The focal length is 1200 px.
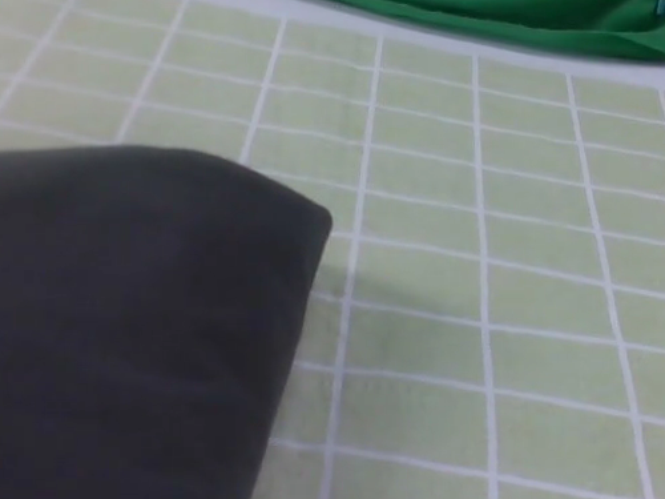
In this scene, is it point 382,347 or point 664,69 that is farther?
point 664,69

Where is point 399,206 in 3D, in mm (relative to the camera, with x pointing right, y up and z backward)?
(27, 17, -484)

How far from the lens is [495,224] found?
0.484m

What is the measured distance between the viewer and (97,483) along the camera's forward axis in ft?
0.952

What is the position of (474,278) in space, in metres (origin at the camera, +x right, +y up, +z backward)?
(0.052, -0.011, -0.445)

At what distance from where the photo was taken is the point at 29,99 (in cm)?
51.7

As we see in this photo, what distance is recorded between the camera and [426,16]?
2.190 feet

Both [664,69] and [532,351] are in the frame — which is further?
[664,69]

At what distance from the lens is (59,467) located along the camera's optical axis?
11.48 inches

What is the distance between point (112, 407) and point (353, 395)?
9.0cm

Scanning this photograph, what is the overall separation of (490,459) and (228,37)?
1.009ft

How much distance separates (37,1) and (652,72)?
0.314 metres

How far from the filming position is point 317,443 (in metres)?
0.354

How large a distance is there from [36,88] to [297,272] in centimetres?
19.8

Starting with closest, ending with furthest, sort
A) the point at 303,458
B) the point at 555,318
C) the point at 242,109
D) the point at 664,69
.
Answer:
the point at 303,458, the point at 555,318, the point at 242,109, the point at 664,69

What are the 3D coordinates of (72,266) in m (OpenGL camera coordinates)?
(-0.073, -0.005, -0.352)

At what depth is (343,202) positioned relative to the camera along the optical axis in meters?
0.482

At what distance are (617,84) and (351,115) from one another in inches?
6.40

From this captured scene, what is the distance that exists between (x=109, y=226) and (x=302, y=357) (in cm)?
7.3

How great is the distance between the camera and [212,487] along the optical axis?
0.300m

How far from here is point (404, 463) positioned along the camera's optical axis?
353 millimetres

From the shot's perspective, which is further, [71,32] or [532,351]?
[71,32]

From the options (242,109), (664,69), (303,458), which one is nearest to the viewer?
(303,458)
